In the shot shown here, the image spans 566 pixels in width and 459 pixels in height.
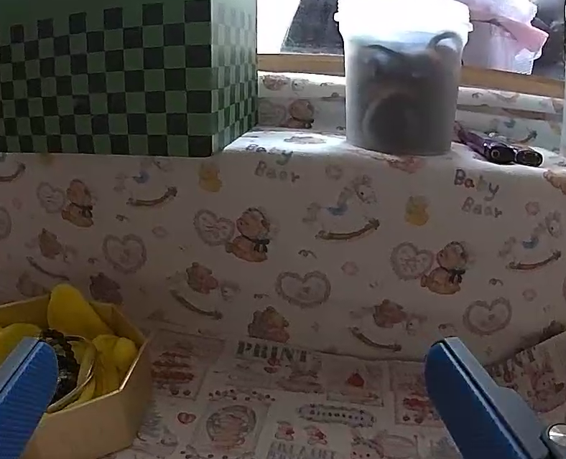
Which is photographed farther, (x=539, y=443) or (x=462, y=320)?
(x=462, y=320)

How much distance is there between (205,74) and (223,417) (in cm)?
19.7

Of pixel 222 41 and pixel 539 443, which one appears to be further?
pixel 222 41

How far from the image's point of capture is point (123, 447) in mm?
205

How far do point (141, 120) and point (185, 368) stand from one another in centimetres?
16.6

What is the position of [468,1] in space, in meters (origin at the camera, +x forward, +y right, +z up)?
(0.392, 0.202, 0.237)

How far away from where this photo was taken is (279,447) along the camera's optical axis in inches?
8.56

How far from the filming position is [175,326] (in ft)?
1.072

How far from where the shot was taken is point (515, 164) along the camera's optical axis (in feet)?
0.865

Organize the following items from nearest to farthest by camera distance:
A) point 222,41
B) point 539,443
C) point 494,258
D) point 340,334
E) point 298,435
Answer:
point 539,443, point 298,435, point 222,41, point 494,258, point 340,334

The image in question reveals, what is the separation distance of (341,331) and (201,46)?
0.209 meters

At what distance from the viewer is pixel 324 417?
0.795ft

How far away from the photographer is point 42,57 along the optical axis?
0.242m

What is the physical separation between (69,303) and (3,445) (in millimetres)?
212

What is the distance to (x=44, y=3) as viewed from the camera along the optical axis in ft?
0.747

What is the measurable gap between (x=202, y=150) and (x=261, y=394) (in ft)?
0.504

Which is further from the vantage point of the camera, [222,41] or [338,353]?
[338,353]

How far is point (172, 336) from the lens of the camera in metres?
0.322

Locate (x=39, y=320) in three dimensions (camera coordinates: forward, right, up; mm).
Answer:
(268, -167, -65)

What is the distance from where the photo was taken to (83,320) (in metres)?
0.265

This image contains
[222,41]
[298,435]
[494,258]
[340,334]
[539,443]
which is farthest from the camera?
[340,334]

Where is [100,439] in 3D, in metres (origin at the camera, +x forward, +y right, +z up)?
(0.192, -0.090, -0.108)

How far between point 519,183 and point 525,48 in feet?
0.914
